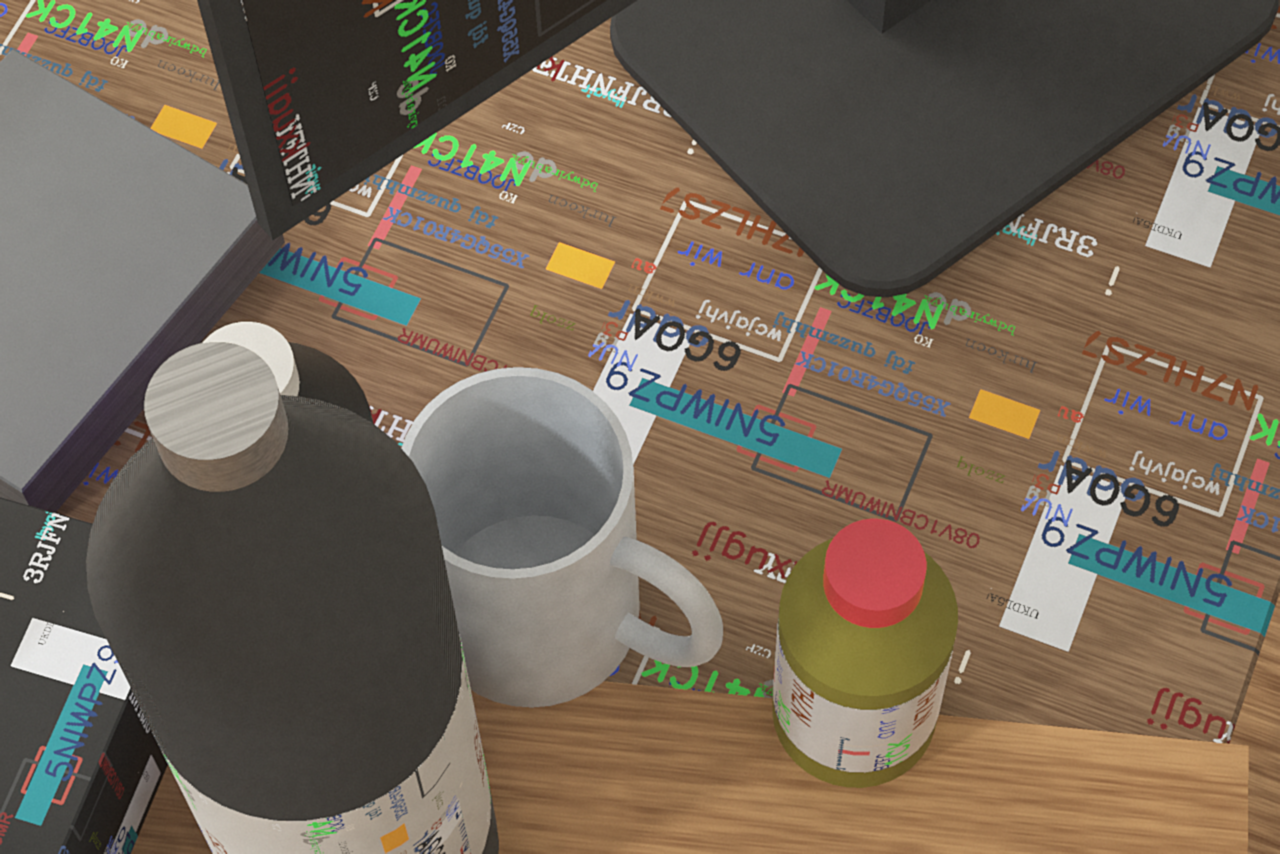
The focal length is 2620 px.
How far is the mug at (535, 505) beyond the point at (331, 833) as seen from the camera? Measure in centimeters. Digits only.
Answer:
19
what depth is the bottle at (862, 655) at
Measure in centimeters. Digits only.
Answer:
79
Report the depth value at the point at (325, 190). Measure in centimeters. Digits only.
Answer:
80
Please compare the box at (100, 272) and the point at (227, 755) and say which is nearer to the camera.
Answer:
point at (227, 755)
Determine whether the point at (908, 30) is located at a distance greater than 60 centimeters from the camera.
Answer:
yes
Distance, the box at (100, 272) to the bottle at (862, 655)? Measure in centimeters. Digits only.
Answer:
32
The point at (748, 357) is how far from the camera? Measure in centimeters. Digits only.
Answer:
95
